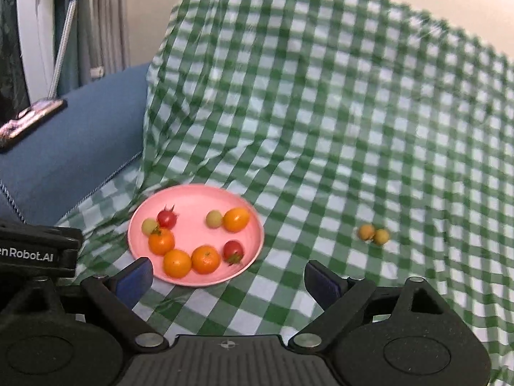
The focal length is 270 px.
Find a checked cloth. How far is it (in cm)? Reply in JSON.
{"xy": [322, 101], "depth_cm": 59.5}
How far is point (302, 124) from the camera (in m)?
0.615
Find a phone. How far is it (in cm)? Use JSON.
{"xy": [26, 122], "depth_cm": 31.4}
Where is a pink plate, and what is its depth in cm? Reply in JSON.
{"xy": [192, 197], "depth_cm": 45.5}
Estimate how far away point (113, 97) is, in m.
0.450
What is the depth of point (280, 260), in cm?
38.3
